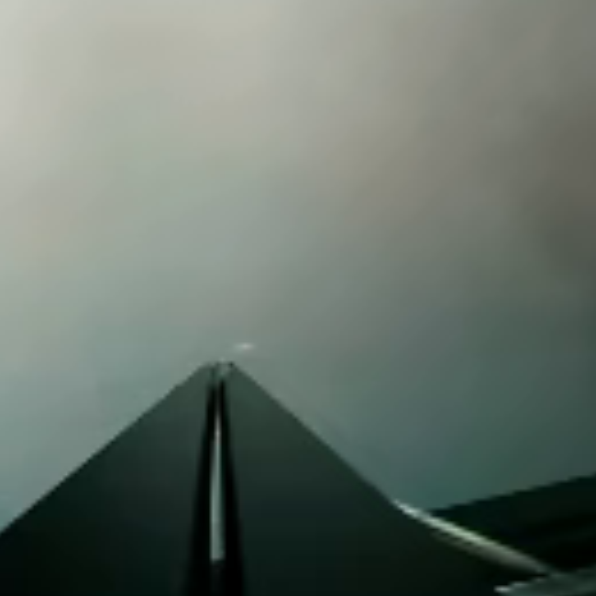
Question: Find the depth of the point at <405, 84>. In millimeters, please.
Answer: about 417 mm

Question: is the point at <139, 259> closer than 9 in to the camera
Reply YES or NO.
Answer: NO

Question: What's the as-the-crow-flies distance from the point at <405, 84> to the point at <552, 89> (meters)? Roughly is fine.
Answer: about 0.06 m

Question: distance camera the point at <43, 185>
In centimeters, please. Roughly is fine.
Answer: about 39 cm

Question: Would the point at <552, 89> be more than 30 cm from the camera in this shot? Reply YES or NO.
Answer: YES

